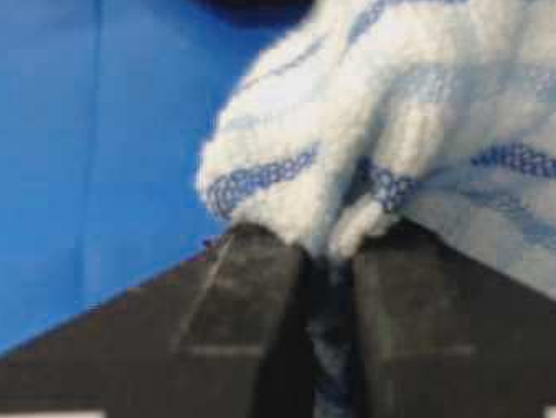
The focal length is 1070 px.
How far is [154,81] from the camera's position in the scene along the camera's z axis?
1.825 ft

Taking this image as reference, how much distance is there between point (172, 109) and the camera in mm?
542

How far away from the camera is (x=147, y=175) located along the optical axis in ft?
1.691

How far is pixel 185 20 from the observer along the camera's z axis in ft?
1.920

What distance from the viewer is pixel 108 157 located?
0.524 m

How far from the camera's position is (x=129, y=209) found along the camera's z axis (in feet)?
1.648

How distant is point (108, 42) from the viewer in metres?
0.579

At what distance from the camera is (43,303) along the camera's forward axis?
1.550 feet

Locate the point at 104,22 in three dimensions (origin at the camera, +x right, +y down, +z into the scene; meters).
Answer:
(-0.095, -0.102, 0.589)

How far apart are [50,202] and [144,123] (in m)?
0.063

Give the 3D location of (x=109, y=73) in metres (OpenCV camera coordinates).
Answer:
(-0.088, -0.071, 0.563)

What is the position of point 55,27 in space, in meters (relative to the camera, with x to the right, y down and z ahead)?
(-0.122, -0.099, 0.590)

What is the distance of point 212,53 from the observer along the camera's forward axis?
56.7cm

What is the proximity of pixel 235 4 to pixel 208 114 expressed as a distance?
7.8 cm
